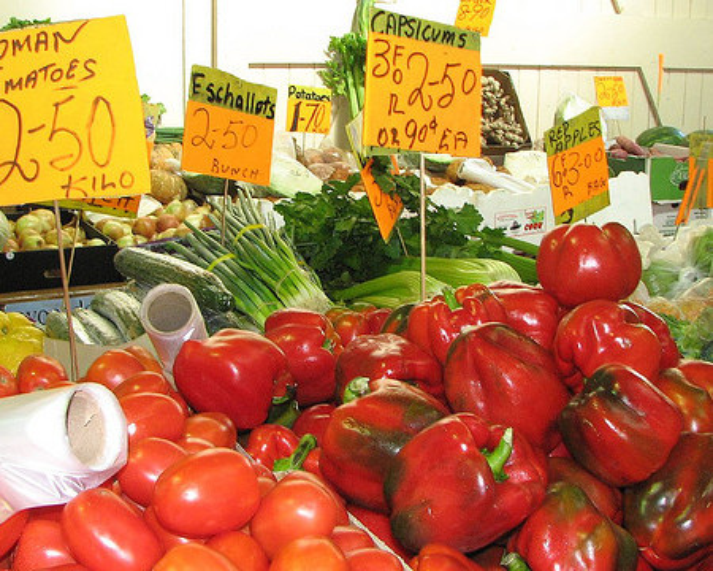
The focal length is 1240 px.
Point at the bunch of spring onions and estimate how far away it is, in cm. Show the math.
Pixel: (252, 260)
Opposite edges: (187, 224), (322, 311)
Apparent size = sqrt((322 - 187)^2 + (311 - 224)^2) = 161 px
Real size ≈ 23.6 cm
Distance from the camera = focal length * real size / apparent size = 1240 * 23.6 / 161 = 181.8 cm
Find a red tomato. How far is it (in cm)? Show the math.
Pixel: (206, 494)
Opposite edges: (154, 508), (255, 478)
Apparent size = sqrt((255 - 154)^2 + (508 - 478)^2) = 105 px
Real size ≈ 8.4 cm
Distance from the camera = focal length * real size / apparent size = 1240 * 8.4 / 105 = 99.2 cm
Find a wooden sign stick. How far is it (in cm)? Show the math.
Pixel: (65, 294)
Opposite edges: (56, 200), (76, 379)
Apparent size = sqrt((76 - 56)^2 + (379 - 200)^2) = 180 px
Real size ≈ 19.5 cm
Distance from the camera = focal length * real size / apparent size = 1240 * 19.5 / 180 = 134.3 cm
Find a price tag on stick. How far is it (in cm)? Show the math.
Pixel: (422, 86)
Opposite edges: (400, 15), (442, 153)
Apparent size = sqrt((442 - 400)^2 + (153 - 15)^2) = 144 px
Real size ≈ 16.6 cm
Distance from the camera = focal length * real size / apparent size = 1240 * 16.6 / 144 = 142.9 cm
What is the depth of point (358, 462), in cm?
108.0
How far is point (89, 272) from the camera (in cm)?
200.8
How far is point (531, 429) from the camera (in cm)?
112.0
